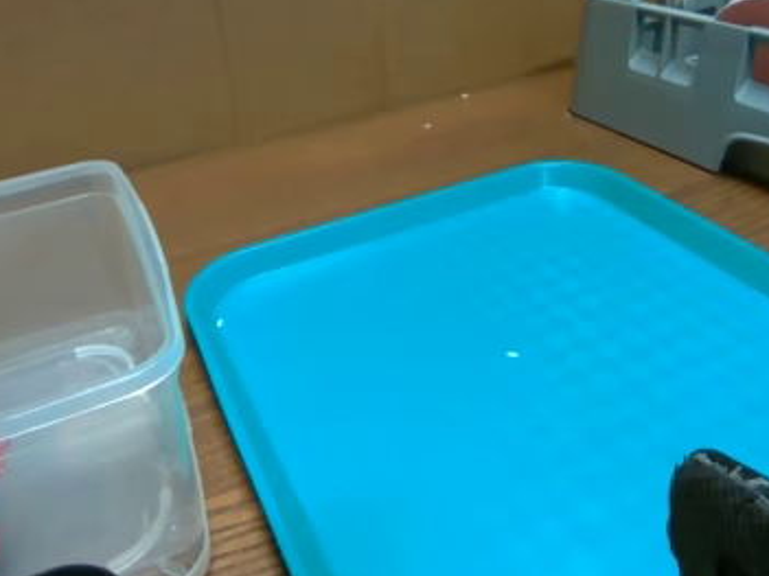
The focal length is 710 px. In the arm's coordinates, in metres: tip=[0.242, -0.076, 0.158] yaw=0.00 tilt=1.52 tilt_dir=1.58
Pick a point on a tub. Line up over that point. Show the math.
Tub: at (71, 270)
Where the gripper would land: below the image
Error right in the image ≈ -0.149 m
Error up in the image ≈ 0.246 m
Image right, in the arm's axes = (cos(yaw), sin(yaw)) = (cos(0.00), sin(0.00)) = (1.000, 0.000)
Image up, in the arm's axes = (-sin(yaw), cos(yaw)) = (0.000, 1.000)
Move = error right × image right + error up × image up = -0.149 × (1.000, 0.000) + 0.246 × (0.000, 1.000) = (-0.149, 0.246) m
New position = tip + move = (0.242, -0.076) + (-0.149, 0.246) = (0.093, 0.170) m
Length of the move = √((-0.149)² + 0.246²) = 0.288 m
Lined up before moving (within 0.02 m)? 0.288 ≥ 0.02, so no
